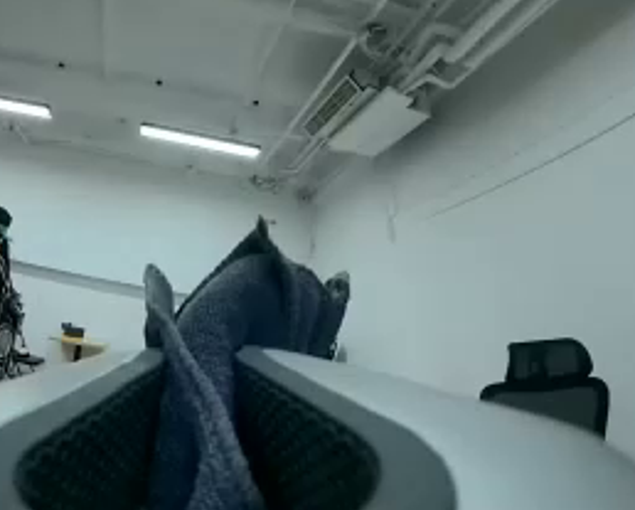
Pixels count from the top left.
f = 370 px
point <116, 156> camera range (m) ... 4.36
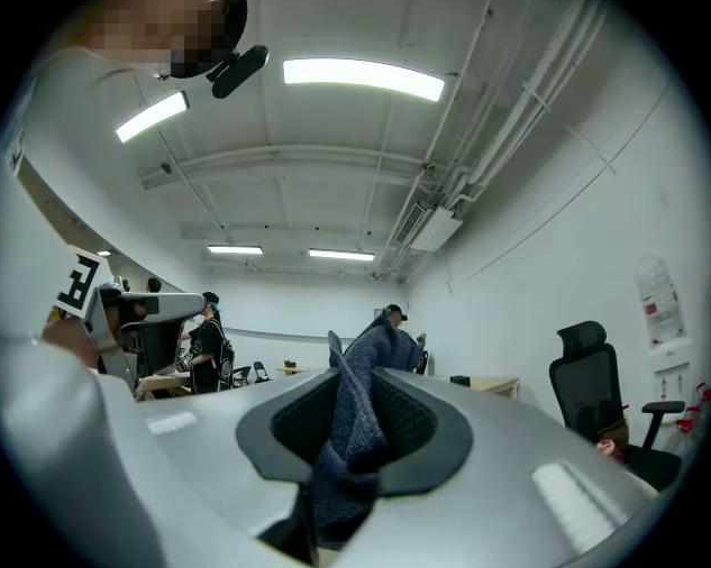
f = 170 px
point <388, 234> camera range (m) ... 3.47
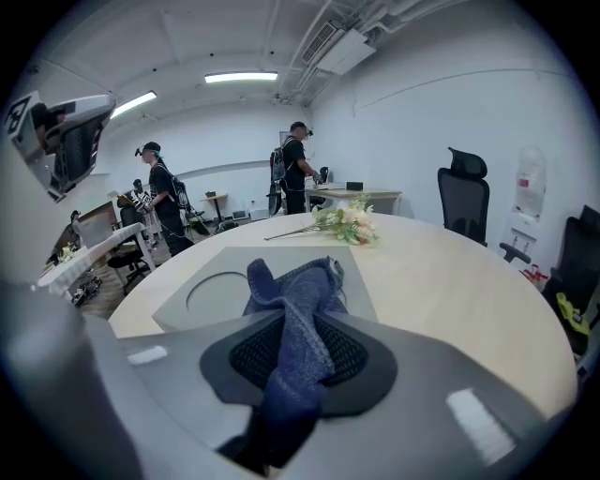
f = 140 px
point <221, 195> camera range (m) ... 3.30
